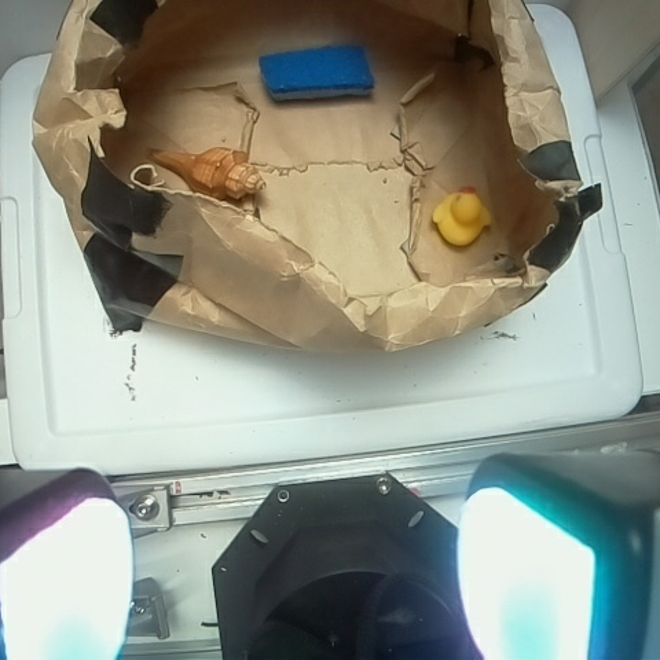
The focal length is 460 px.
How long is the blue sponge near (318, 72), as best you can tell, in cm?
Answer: It's about 6.9 cm long.
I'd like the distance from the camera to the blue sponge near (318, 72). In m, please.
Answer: The blue sponge near (318, 72) sits about 0.283 m away.
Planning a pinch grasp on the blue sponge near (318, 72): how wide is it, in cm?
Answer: The blue sponge near (318, 72): about 3.2 cm.
